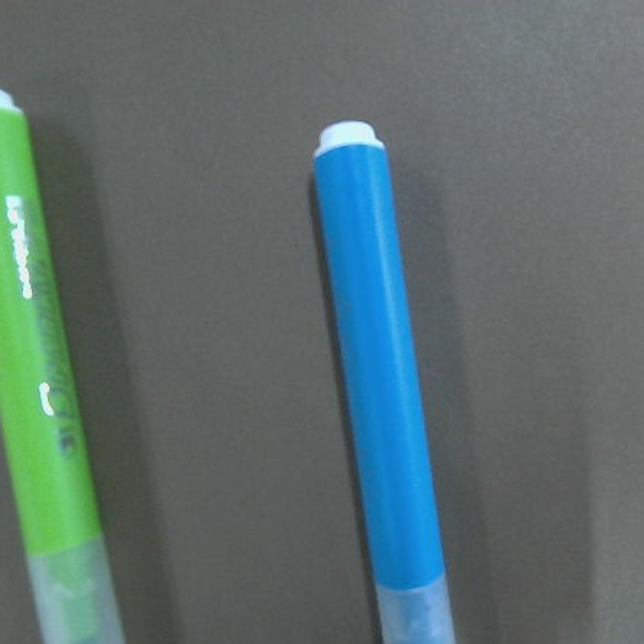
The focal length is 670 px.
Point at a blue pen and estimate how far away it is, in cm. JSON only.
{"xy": [376, 404], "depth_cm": 13.6}
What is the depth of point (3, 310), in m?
0.133
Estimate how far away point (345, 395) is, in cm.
15.0
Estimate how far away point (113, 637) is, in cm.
13.9
